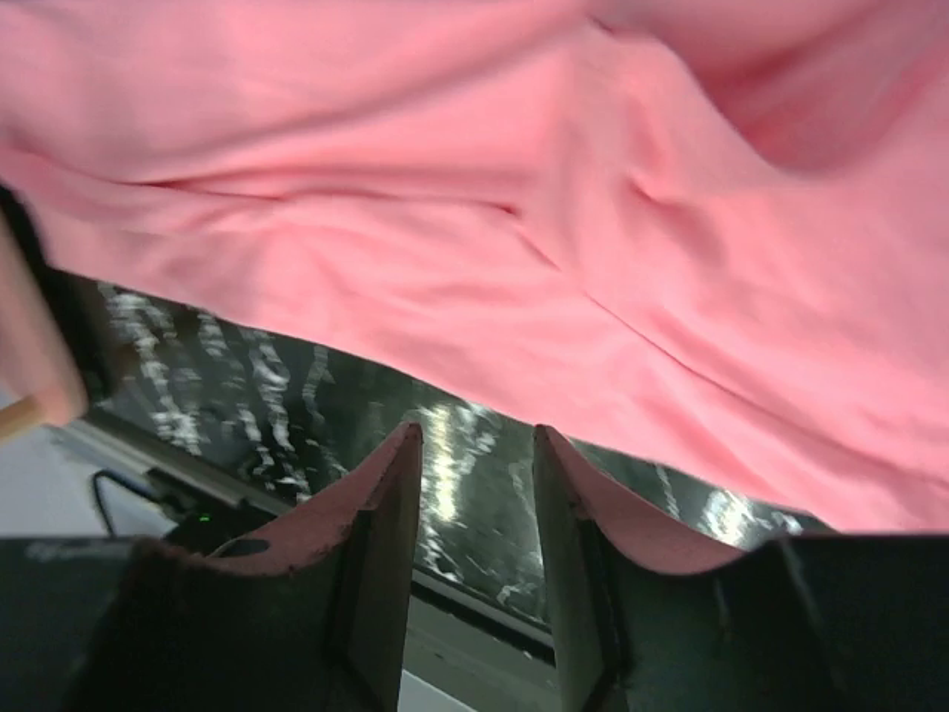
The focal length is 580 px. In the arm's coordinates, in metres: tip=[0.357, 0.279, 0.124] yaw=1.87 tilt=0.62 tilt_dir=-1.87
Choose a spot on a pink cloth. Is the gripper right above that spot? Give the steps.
Pink cloth: at (644, 226)
Spot straight below the gripper: (604, 300)
Offset right in the picture ~ 0.010 m
Offset up in the picture ~ 0.029 m
Picture right, in the arm's axes = (cos(yaw), sin(yaw)) = (cos(1.87), sin(1.87)) = (-0.295, 0.956)
Picture up, in the arm's axes = (-sin(yaw), cos(yaw)) = (-0.956, -0.295)
Move = offset right * picture right + offset up * picture up = 0.010 * (-0.295, 0.956) + 0.029 * (-0.956, -0.295) = (-0.031, 0.001) m
New position = tip + move = (0.357, 0.279) + (-0.031, 0.001) = (0.326, 0.280) m
Length of the move = sqrt((-0.031)**2 + 0.001**2) = 0.031 m
Lined up (within 0.02 m)? 0.031 >= 0.02, so no
